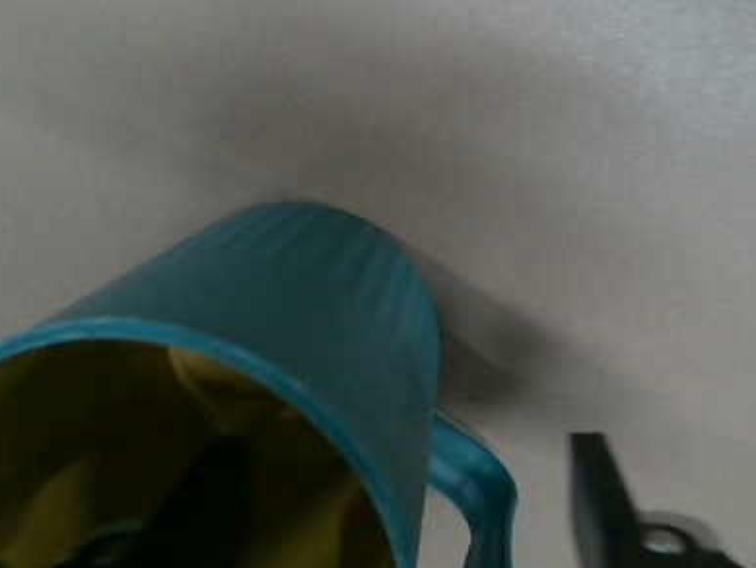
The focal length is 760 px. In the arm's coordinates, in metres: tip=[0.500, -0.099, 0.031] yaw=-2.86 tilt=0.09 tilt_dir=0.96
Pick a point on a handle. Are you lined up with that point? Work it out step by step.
Handle: at (463, 473)
Spot straight below the gripper: (422, 401)
Gap right in the image ≈ 0.011 m
Gap up in the image ≈ -0.016 m
Image right, in the arm's axes = (cos(yaw), sin(yaw)) = (cos(-2.86), sin(-2.86)) = (-0.961, -0.278)
Image up, in the arm's axes = (-sin(yaw), cos(yaw)) = (0.278, -0.961)
Move = gap right × image right + gap up × image up = 0.011 × (-0.961, -0.278) + (-0.016) × (0.278, -0.961) = (-0.015, 0.012) m
Goal = tip + move = (0.500, -0.099) + (-0.015, 0.012) = (0.485, -0.087) m
Distance to move = √((-0.015)² + 0.012²) = 0.019 m
Lined up (within 0.02 m)? 0.019 < 0.02, so yes
